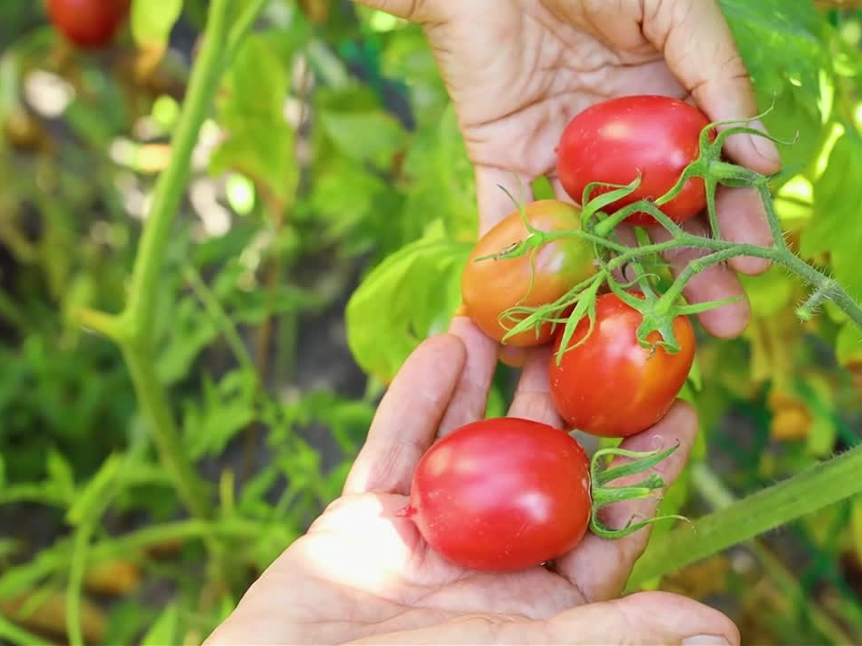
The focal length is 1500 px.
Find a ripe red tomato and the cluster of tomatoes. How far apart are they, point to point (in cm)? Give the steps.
Ripe red tomato: pixel (501, 495), depth ≈ 47.0 cm
Cluster of tomatoes: pixel (598, 364), depth ≈ 48.9 cm
Offset in the image plane ≈ 5.1 cm
Depth offset = 48.9 - 47.0 = 1.9 cm
Total distance = √(offset in the image plane² + depth offset²) = √(5.1² + 1.9²) = 5.4 cm
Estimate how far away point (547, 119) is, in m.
0.59
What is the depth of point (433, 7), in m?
0.58
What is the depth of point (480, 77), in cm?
57.8
